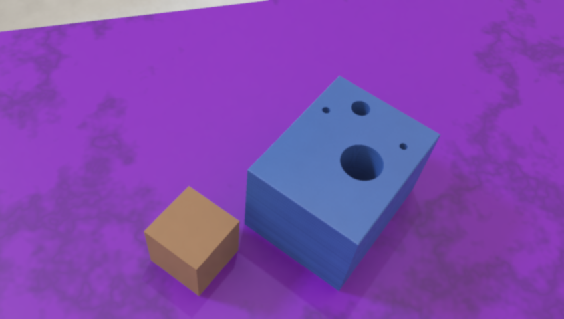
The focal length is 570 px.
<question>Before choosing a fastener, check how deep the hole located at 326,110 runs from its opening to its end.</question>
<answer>0.004 metres</answer>
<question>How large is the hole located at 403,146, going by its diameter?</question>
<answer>0.004 metres</answer>
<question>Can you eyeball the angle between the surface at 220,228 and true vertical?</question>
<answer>90 deg</answer>
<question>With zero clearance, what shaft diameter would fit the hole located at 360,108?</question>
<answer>0.011 metres</answer>
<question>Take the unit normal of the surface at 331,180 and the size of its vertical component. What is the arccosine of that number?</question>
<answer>0 deg</answer>
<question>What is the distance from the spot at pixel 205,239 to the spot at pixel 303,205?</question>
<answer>0.053 metres</answer>
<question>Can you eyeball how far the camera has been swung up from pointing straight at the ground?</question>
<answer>35 deg</answer>
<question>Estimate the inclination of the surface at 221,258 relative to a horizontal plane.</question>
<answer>90 deg</answer>
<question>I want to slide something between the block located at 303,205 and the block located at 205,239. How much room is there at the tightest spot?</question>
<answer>0.015 metres</answer>
